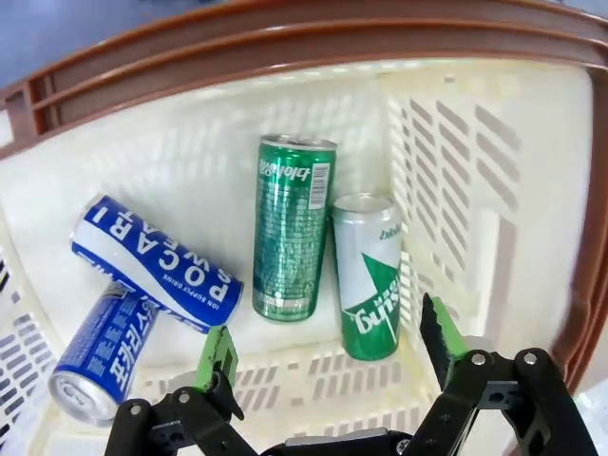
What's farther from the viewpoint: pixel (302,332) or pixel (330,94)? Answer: Pixel (302,332)
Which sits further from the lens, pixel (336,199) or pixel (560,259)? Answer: Pixel (336,199)
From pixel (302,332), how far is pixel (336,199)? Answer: 0.131 meters
